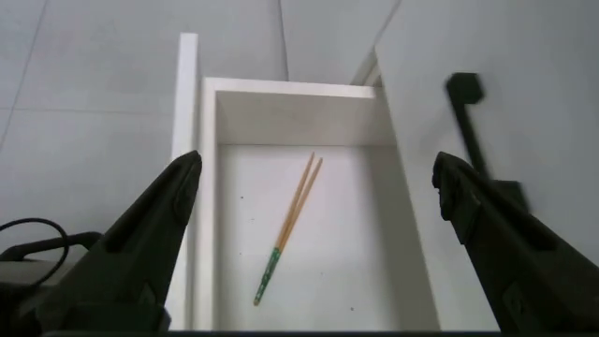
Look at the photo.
[request] Let me know the depth of pixel (429, 197).
Options: 1.274 metres | 0.263 metres | 0.579 metres | 2.802 metres
[reply] 0.263 metres
[request] Is the open drawer at (187, 139) farther from the camera than pixel (124, 66)?
Options: Yes | No
[reply] No
[request] I need to know which is nearer the camera, pixel (493, 45) or pixel (154, 122).
Options: pixel (154, 122) | pixel (493, 45)
[reply] pixel (493, 45)
[request] I'd like the distance from the camera to pixel (51, 236).
Options: 0.304 metres | 0.703 metres | 0.462 metres | 0.199 metres
[reply] 0.703 metres
[request] please estimate depth for pixel (383, 226)
Options: 0.771 metres | 0.458 metres
[reply] 0.458 metres
